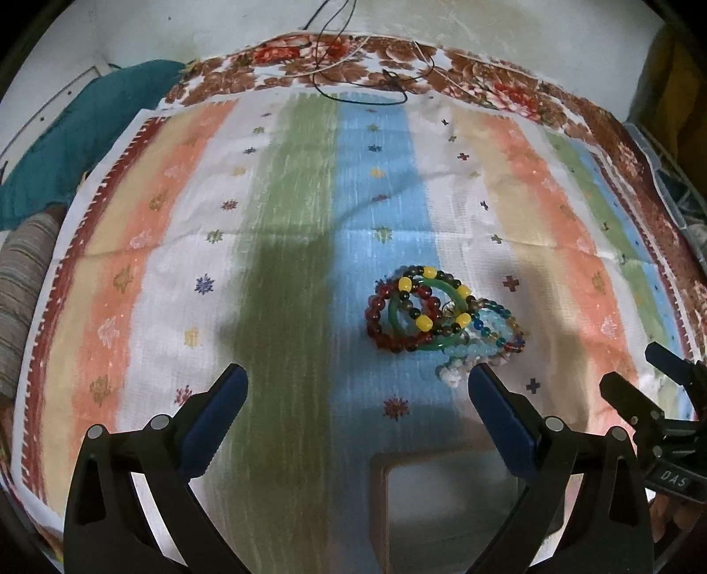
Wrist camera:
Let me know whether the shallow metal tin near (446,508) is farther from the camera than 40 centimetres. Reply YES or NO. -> NO
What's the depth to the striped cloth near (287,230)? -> around 28.4 centimetres
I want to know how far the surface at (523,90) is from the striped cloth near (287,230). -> around 81.0 centimetres
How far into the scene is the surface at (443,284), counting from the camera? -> around 25.8 centimetres
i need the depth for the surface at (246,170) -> around 32.7 centimetres
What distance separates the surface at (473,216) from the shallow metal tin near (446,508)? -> around 31.8 centimetres
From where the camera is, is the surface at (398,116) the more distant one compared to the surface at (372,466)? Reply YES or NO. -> YES
